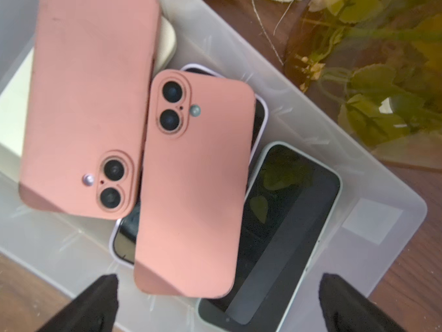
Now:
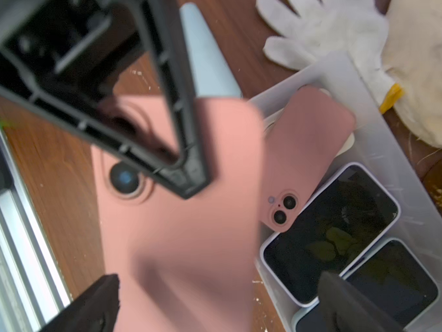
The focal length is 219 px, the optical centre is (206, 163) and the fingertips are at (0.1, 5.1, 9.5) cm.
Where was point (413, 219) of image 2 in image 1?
[283, 107]
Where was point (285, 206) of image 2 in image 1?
[110, 178]
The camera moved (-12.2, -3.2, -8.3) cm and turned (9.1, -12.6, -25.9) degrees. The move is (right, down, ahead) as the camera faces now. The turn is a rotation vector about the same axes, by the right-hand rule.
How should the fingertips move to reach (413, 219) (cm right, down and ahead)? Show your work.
In image 1: (283, 107)
Lens distortion: small
With the camera's turn undone = (283, 107) rotated by (-9.1, 12.6, 25.9) degrees = (351, 192)
Shift in x = 351 - 413 = -62 px
Pixels from centre = 351 - 206 = 145 px
Depth = (focal length * move right - pixels from centre * move ahead) / shift = (219 * (-12.2) - 145 * (-8.3)) / (-62) = (-2671.8 - (-1203.5)) / (-62) = -1468.3 / (-62) = 23.7 cm
Right of the camera: about 22.5 cm
Down from the camera: about 5.6 cm
Offset = (right, down, depth) - fingertips = (22.5, 5.6, 23.7) - (0.1, 5.1, 9.5) = (22.4, 0.5, 14.2) cm
Between the fingers? no
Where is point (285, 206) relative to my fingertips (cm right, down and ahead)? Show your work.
In image 1: (110, 178)
Lens distortion: small
With the camera's turn undone = (110, 178) rotated by (-9.1, 12.6, 25.9) degrees = (157, 179)
Shift in x = 157 - 285 = -128 px
Pixels from centre = 157 - 206 = -49 px
Depth = (focal length * move right - pixels from centre * move ahead) / shift = (219 * (-12.2) - (-49) * (-8.3)) / (-128) = (-2671.8 - 406.7) / (-128) = -3078.5 / (-128) = 24.1 cm
Right of the camera: about 8.7 cm
Down from the camera: about 4.4 cm
Offset = (right, down, depth) - fingertips = (8.7, 4.4, 24.1) - (0.1, 5.1, 9.5) = (8.6, -0.7, 14.6) cm
Between the fingers? no
